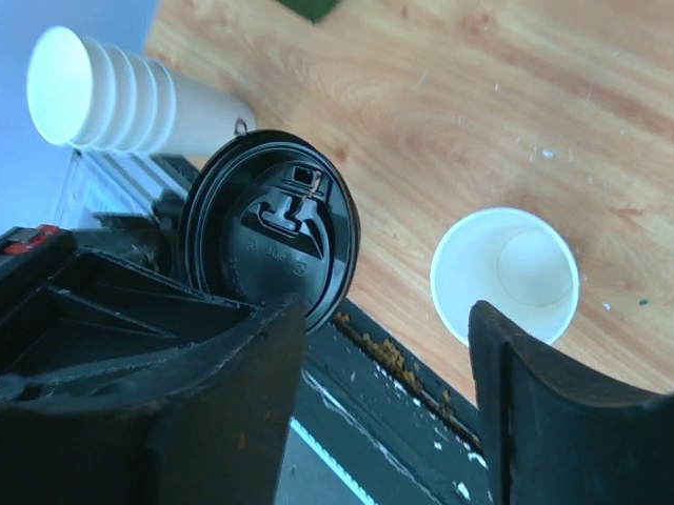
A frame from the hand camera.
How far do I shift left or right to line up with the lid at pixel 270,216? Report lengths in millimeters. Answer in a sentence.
To be in line with the lid at pixel 270,216, the fingertips should slide 51 millimeters left.

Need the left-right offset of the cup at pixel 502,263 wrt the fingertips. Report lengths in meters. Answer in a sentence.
Seen from the wrist camera, the cup at pixel 502,263 is offset from the fingertips by 0.086 meters right.

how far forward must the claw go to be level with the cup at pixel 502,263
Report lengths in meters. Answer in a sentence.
Along where the gripper points, the separation between its tips and the cup at pixel 502,263 is 0.146 meters.

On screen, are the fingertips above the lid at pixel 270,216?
No.

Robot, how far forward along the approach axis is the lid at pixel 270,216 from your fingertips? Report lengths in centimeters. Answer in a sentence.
The along-axis distance from the fingertips to the lid at pixel 270,216 works out to 5.2 centimeters.

